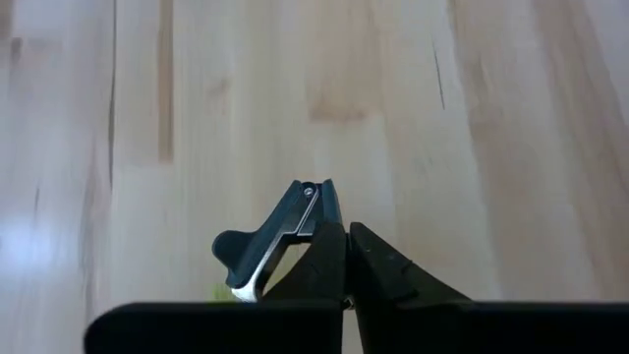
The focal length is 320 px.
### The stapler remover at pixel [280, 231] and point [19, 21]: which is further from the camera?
Point [19, 21]

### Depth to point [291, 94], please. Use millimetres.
204 mm

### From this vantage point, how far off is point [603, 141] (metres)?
0.172 m

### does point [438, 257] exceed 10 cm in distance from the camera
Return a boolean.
True

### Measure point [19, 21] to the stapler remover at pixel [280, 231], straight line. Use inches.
10.9 in

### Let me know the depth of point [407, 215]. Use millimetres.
180 mm

